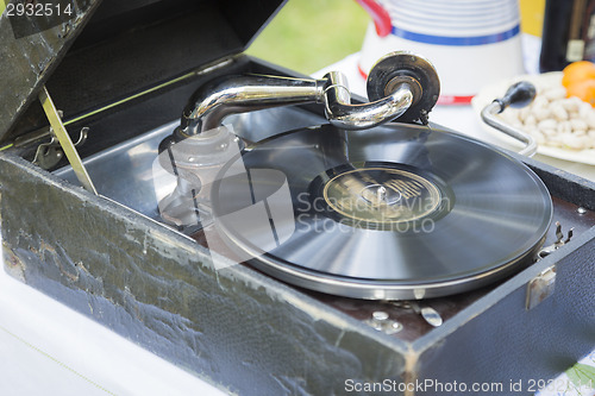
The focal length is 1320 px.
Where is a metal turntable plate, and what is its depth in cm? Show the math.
Location: (386, 211)
Endpoints: (214, 203), (550, 218)
Span in pixels = √((550 - 214)² + (218 - 203)²) = 336 px
Physical span ≈ 24.6 cm
Distance from the camera = focal length · physical span / span in pixels = 1320 · 24.6 / 336 = 96.6 cm
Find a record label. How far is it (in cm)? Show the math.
Location: (381, 196)
Endpoints: (323, 194), (440, 199)
Span in pixels = √((440 - 323)² + (199 - 194)²) = 117 px
Physical span ≈ 8.8 cm
Distance from the camera = focal length · physical span / span in pixels = 1320 · 8.8 / 117 = 99.3 cm
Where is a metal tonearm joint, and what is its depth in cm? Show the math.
Location: (262, 92)
Endpoints: (186, 108), (438, 87)
Span in pixels = √((438 - 186)² + (108 - 87)²) = 253 px
Physical span ≈ 20.2 cm
Distance from the camera = focal length · physical span / span in pixels = 1320 · 20.2 / 253 = 105.4 cm
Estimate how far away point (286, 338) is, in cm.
88.0
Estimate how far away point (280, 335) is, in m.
0.884
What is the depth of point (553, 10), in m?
1.434
